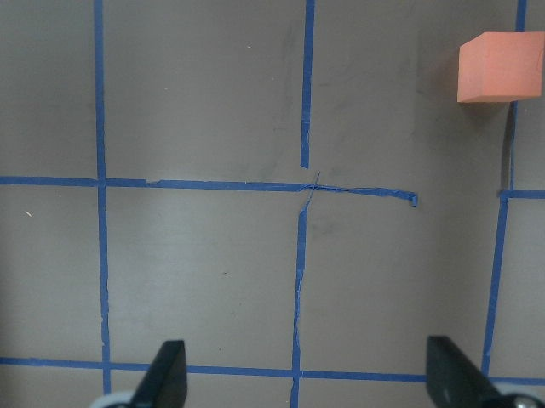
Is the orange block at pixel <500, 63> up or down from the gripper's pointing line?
It's up.
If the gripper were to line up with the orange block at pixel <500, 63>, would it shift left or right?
Looks like right.
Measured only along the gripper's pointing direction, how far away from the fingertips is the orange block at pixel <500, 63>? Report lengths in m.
0.248 metres along the approach axis.
